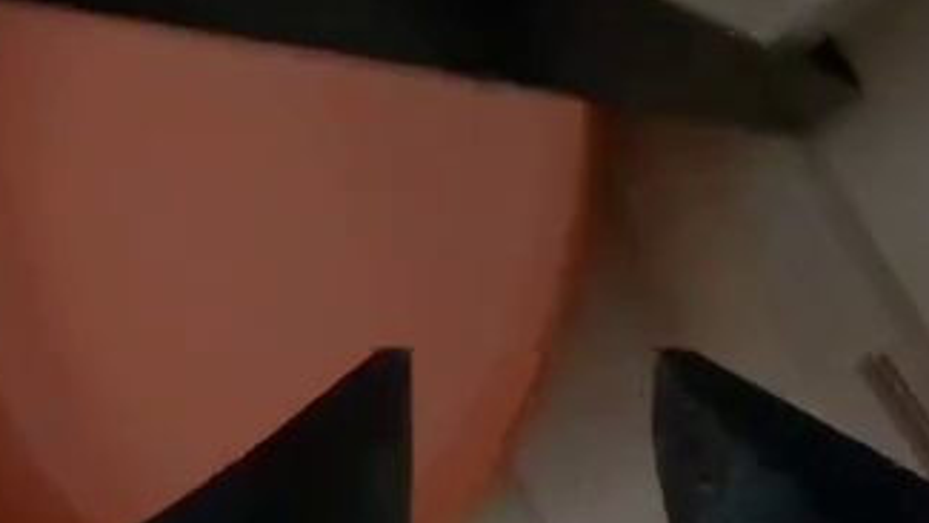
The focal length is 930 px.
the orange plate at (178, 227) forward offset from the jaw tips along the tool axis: 74mm.
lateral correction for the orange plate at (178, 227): Left.
